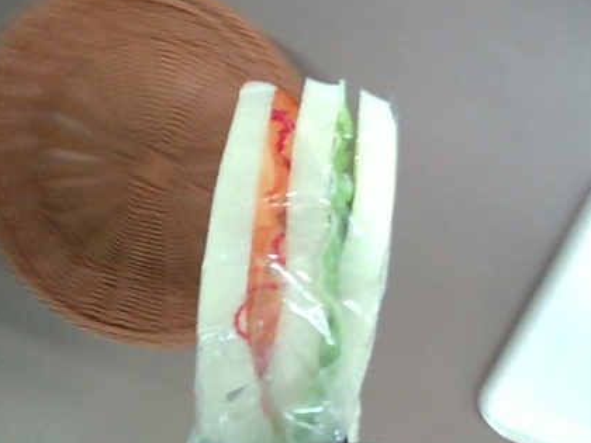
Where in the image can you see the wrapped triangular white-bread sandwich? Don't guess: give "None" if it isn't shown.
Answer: (299, 266)
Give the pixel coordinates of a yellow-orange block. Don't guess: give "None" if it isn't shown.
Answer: None
